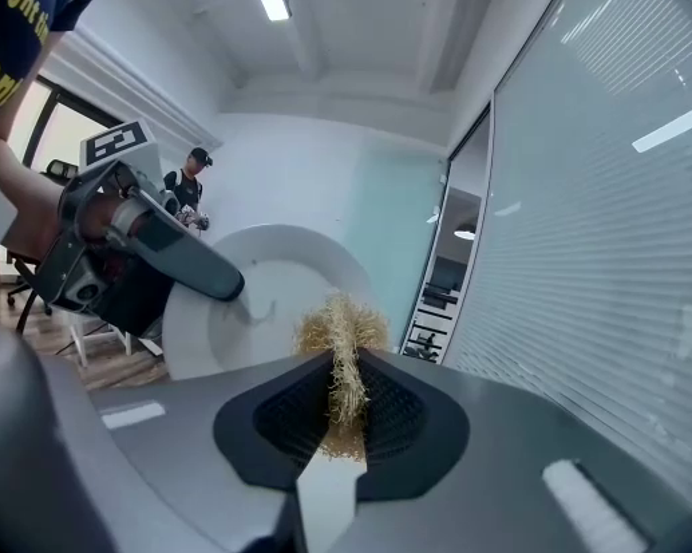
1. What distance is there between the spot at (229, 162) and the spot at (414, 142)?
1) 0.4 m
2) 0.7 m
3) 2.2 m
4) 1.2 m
3) 2.2 m
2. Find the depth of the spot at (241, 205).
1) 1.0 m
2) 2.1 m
2) 2.1 m
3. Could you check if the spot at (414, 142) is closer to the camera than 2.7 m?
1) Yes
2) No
1) Yes
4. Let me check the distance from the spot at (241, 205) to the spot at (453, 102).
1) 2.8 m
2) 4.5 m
1) 2.8 m
